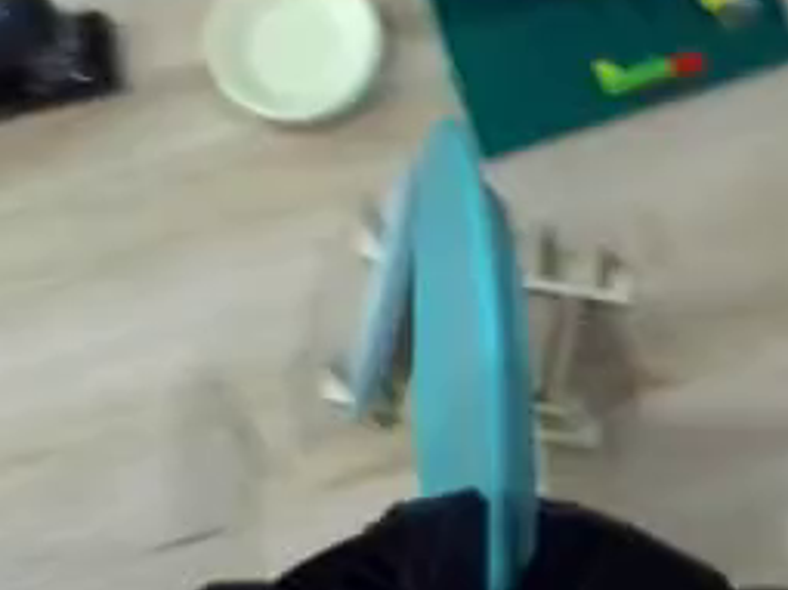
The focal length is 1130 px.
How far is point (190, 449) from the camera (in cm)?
52.3
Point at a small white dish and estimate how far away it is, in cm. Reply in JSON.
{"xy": [288, 26], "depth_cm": 53.7}
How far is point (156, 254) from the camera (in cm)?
53.7
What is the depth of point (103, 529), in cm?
51.9
